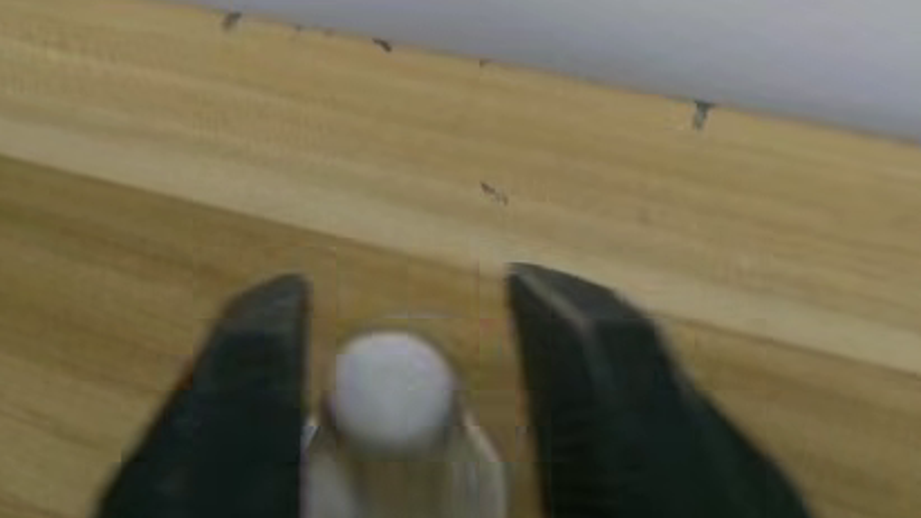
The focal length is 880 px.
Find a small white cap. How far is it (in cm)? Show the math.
Pixel: (395, 391)
Edges: (330, 392), (456, 392)
Apparent span = 456 - 330 = 126 px
Physical span ≈ 1.3 cm
Distance = focal length * physical span / apparent span = 880 * 1.3 / 126 = 9.1 cm
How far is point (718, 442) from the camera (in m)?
0.068
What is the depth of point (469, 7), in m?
0.189
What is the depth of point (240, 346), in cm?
7.9
